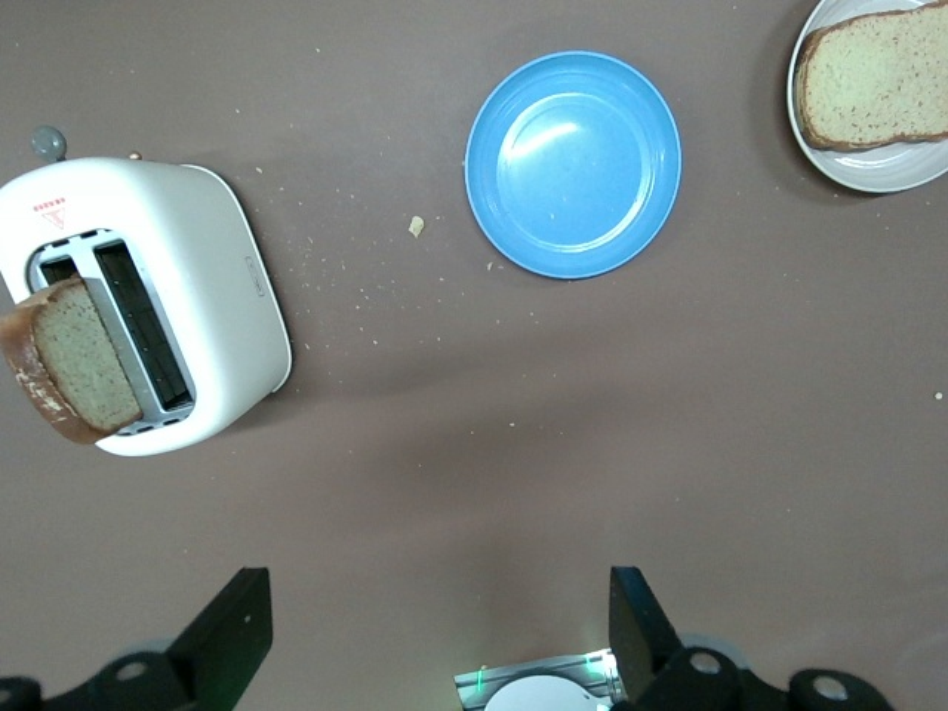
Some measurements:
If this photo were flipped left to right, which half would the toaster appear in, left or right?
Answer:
Right
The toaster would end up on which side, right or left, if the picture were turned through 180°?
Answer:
Right
